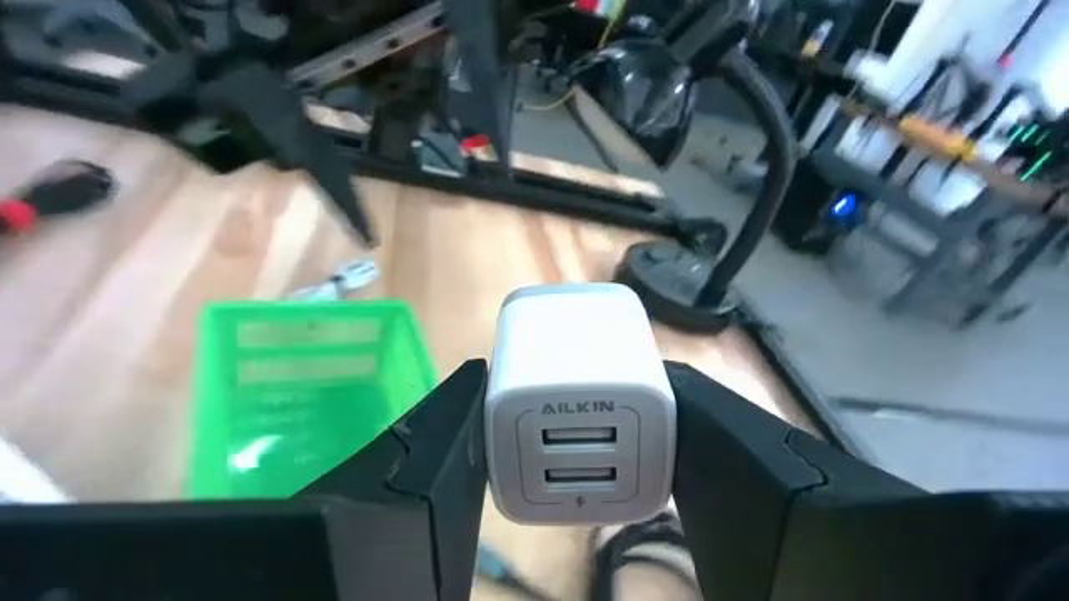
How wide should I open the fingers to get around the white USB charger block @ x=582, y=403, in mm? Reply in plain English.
Edge to edge, the white USB charger block @ x=582, y=403 spans 30 mm.
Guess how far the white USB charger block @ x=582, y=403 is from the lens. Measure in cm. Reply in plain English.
Seen from the camera, the white USB charger block @ x=582, y=403 lies at a depth of 8.6 cm.
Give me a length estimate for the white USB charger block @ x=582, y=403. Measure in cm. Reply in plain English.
The longest side of the white USB charger block @ x=582, y=403 is approximately 4.6 cm.
